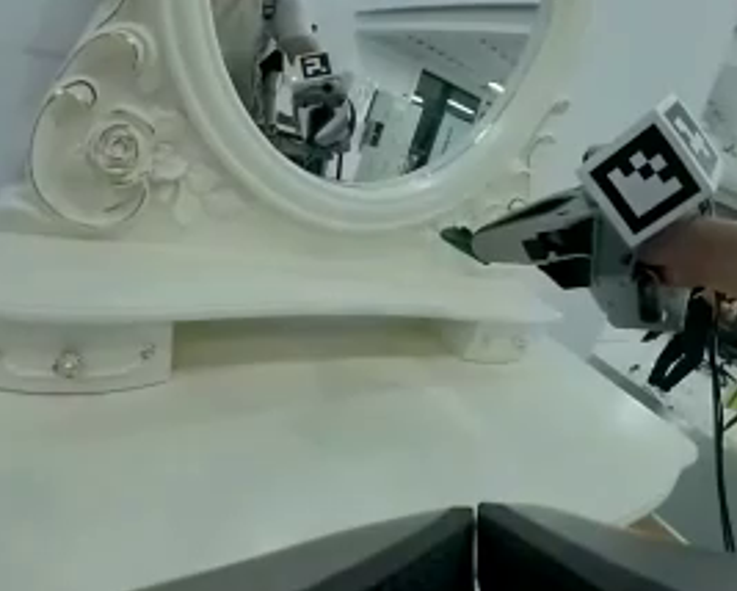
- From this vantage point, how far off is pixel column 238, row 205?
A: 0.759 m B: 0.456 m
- B
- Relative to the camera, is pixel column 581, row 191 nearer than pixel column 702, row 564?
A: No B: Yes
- A
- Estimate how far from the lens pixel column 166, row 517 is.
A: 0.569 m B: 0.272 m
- B
